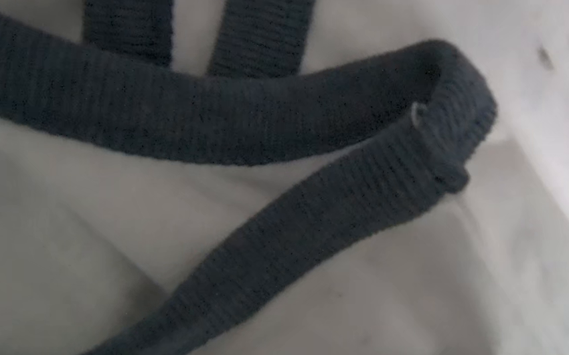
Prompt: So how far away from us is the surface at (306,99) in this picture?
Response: 3.5 inches.

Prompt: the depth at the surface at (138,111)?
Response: 3.4 inches.

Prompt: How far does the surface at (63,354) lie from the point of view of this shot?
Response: 3.7 inches.

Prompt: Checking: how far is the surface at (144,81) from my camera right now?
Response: 3.3 inches.

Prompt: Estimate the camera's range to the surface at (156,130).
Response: 3.4 inches.

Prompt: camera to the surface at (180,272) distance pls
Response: 3.7 inches.

